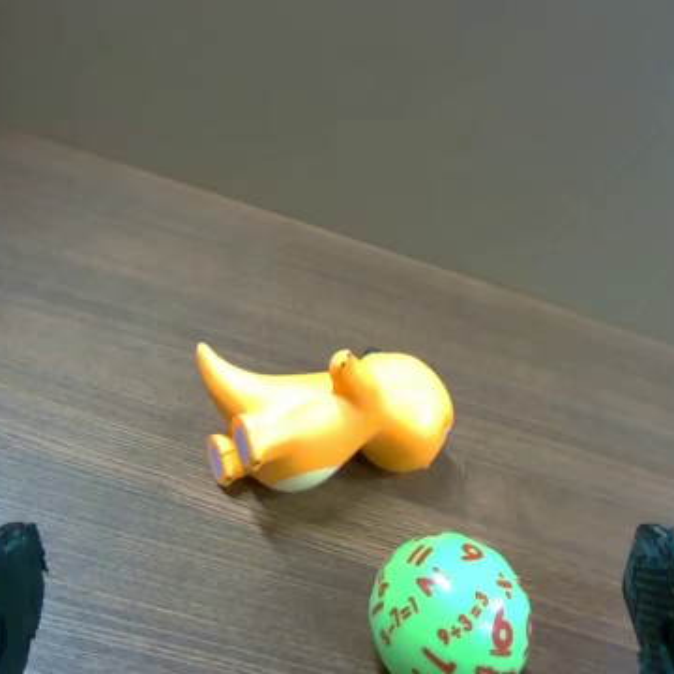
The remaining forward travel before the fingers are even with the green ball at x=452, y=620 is 0.084 m.
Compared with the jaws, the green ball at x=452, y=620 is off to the right.
